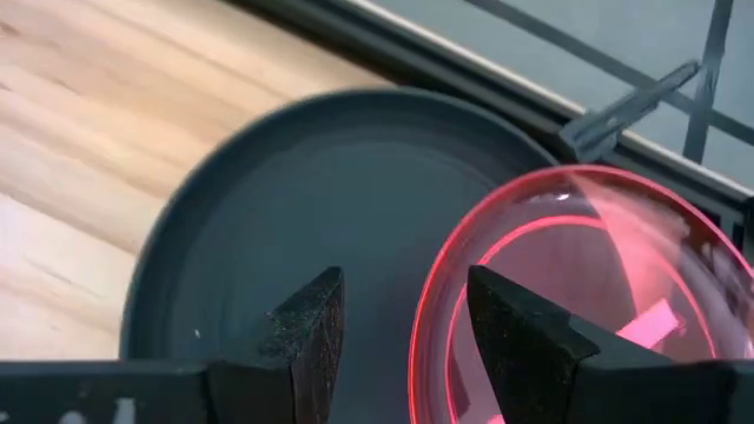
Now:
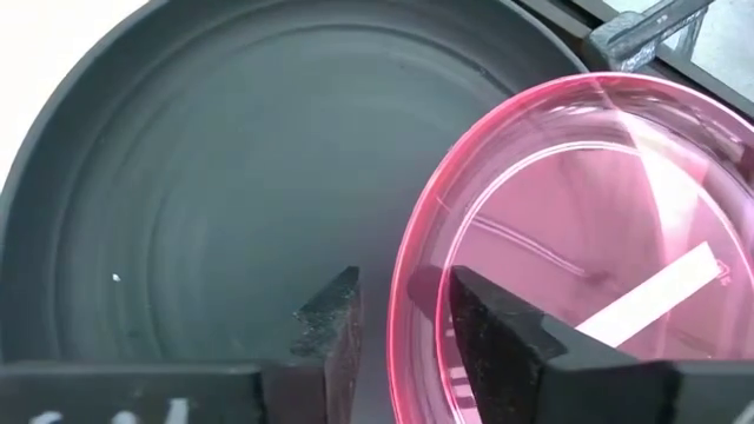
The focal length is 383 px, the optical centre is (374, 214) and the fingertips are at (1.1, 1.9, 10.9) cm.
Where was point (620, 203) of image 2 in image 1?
[594, 267]
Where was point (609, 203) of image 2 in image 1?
[585, 267]
